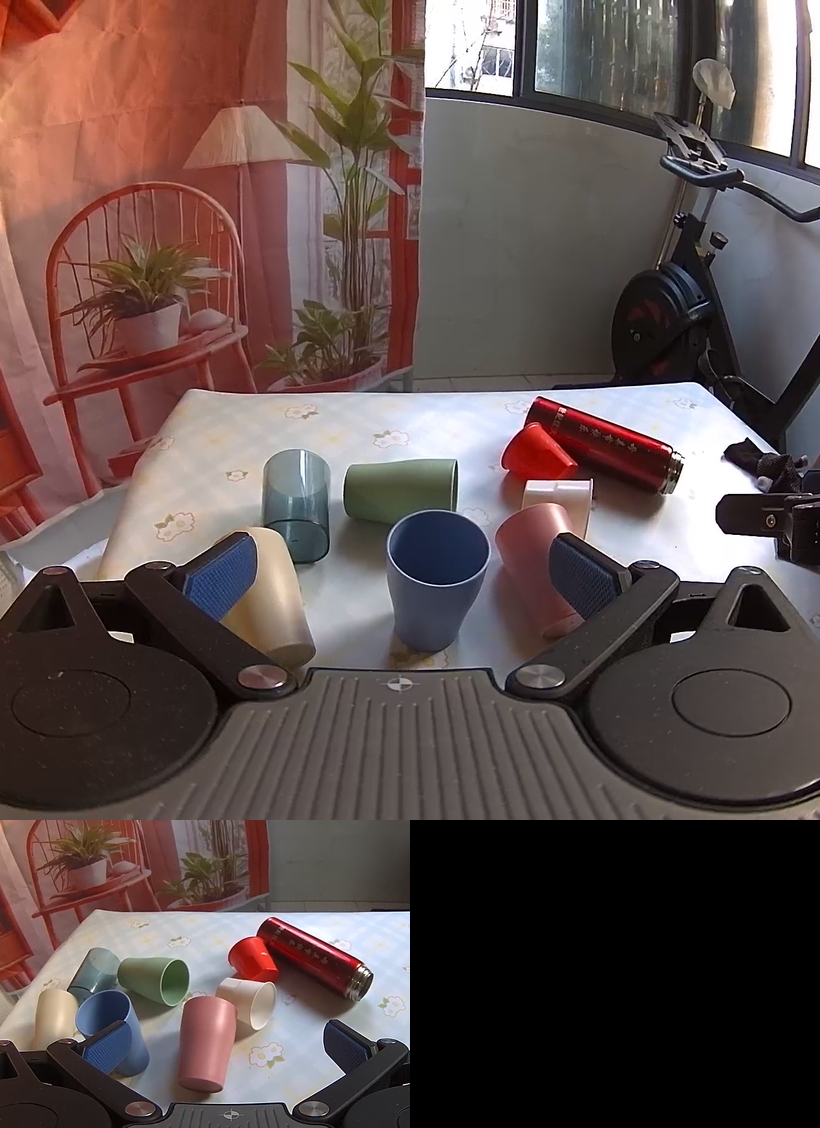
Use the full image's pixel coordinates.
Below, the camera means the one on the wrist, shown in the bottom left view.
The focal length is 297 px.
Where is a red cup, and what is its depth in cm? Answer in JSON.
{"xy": [253, 960], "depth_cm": 43.5}
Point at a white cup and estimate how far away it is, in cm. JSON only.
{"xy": [251, 1001], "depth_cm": 36.3}
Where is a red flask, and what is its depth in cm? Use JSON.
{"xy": [314, 958], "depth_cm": 42.1}
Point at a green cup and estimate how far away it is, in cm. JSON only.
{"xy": [156, 980], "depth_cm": 40.8}
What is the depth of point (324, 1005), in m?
0.415
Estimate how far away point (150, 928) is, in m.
0.636
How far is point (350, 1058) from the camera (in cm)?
10.1
